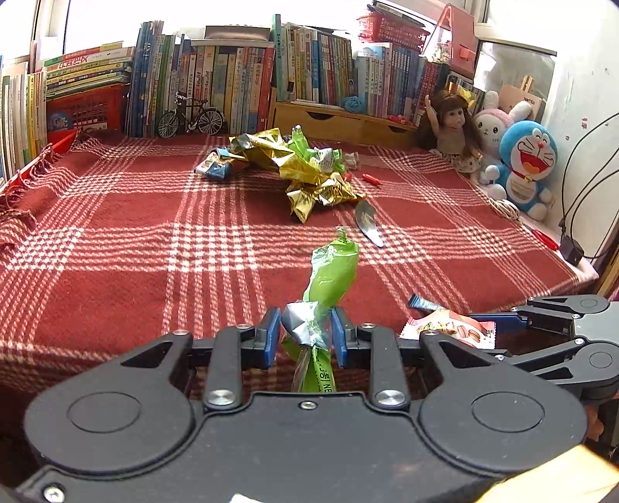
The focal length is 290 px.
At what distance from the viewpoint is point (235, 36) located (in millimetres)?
557

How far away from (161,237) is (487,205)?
631 mm

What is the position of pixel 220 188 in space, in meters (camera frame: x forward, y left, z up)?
(0.383, 0.121, 0.077)

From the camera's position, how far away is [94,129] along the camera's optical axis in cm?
50.0

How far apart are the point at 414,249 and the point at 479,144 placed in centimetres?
57.5

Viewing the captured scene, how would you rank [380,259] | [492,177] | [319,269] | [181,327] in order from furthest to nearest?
[492,177], [380,259], [181,327], [319,269]

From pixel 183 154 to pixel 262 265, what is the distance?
1.117ft

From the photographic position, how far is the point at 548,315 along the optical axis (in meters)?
0.17

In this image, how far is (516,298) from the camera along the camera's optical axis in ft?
0.96

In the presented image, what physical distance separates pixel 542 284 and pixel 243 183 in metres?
0.48

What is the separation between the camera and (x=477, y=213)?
1.657 feet

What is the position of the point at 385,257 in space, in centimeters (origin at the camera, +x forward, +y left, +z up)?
(32.1, -8.8, -1.6)

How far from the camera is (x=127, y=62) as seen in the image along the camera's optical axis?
459mm

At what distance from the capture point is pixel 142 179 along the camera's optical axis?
37.8 cm

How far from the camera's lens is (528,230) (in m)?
0.51

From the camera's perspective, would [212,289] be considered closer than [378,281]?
Yes

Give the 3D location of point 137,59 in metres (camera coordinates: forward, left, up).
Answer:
(0.468, 0.386, 0.416)

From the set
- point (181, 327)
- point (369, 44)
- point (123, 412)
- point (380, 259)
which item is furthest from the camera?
point (369, 44)

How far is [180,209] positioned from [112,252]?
0.341ft

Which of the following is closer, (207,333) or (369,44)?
(207,333)

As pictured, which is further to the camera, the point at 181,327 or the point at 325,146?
the point at 325,146

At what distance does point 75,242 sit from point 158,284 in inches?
5.02

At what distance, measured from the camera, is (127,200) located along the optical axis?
324mm
